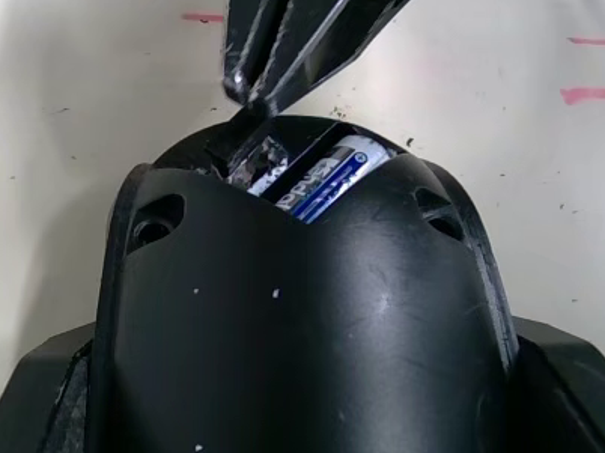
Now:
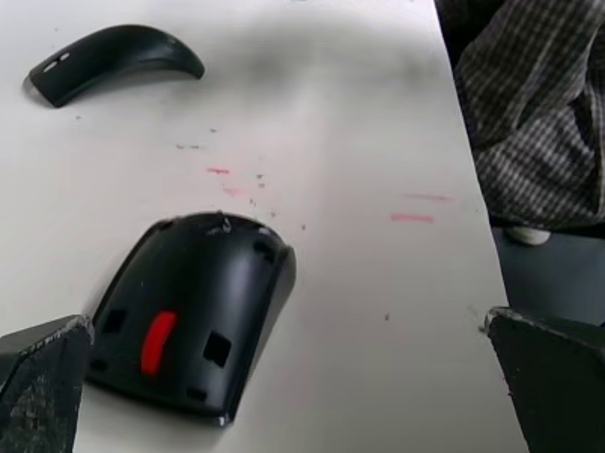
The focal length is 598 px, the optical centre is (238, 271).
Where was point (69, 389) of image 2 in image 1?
on the gripper
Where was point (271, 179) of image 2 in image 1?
hidden
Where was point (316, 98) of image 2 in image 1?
out of view
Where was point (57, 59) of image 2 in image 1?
out of view
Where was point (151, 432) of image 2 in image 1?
out of view
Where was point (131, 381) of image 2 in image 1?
out of view
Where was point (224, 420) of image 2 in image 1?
out of view
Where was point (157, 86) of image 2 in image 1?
out of view
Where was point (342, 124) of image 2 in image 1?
out of view
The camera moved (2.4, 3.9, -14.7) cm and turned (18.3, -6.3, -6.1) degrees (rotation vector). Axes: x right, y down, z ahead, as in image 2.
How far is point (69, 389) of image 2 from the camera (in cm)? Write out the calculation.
Match in image 1: it moves with the camera, so can't triangulate
Estimated depth ≈ 9.1 cm
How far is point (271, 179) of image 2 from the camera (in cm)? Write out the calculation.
Match in image 1: hidden, so can't triangulate
Estimated depth ≈ 30.7 cm
